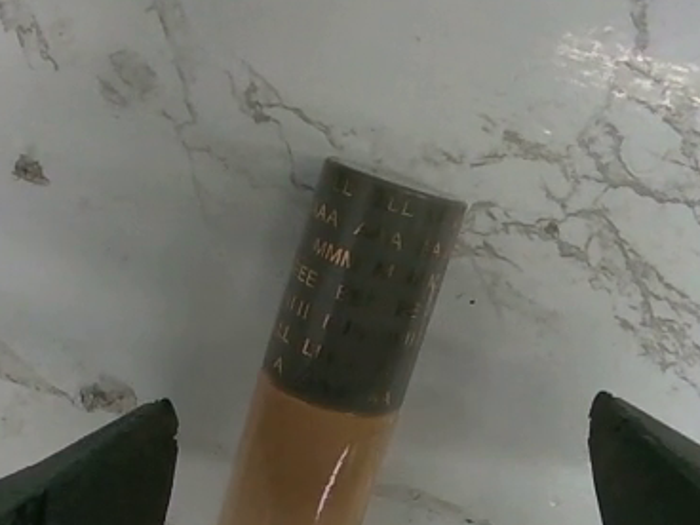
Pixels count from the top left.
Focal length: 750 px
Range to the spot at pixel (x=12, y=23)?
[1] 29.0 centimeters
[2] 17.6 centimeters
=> [2] 17.6 centimeters
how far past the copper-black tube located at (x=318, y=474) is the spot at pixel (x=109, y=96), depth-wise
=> 2.7 centimeters
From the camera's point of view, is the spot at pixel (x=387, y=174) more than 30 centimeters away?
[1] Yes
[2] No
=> [2] No
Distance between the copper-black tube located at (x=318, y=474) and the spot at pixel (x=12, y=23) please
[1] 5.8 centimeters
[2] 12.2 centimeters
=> [2] 12.2 centimeters
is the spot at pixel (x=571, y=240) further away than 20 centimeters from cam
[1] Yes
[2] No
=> [2] No
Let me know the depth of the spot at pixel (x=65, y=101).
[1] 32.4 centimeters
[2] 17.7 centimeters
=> [2] 17.7 centimeters
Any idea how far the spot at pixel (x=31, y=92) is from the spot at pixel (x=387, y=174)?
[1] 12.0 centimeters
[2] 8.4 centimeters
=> [2] 8.4 centimeters
